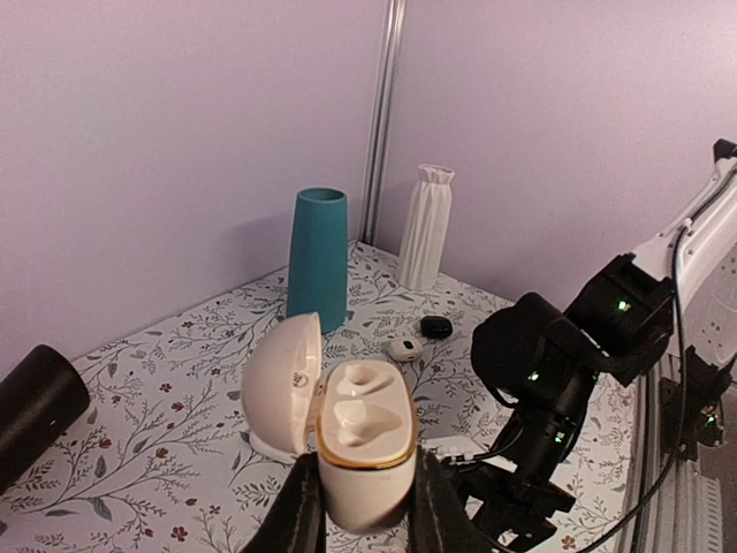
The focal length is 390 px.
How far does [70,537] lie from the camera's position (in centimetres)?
24.5

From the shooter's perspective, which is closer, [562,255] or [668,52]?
[668,52]

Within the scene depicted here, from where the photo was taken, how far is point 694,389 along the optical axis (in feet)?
1.414

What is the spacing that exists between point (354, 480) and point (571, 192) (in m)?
0.765

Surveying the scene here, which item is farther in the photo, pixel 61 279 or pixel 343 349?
pixel 343 349

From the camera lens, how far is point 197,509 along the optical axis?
31.7 cm

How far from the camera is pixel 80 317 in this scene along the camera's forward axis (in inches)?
17.91

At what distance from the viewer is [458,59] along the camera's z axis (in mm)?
732

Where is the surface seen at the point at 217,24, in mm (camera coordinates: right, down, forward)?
(-217, -360, 470)

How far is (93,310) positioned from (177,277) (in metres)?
0.152

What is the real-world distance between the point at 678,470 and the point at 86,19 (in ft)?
3.191

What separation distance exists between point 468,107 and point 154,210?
2.073 feet

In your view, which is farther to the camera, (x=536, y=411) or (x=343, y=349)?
(x=343, y=349)

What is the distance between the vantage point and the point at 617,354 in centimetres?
25.5

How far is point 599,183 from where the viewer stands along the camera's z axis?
0.649 meters

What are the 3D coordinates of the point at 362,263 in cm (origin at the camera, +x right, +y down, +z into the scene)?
(-0.7, -1.7, 86.1)

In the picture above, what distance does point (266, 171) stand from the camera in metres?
0.669

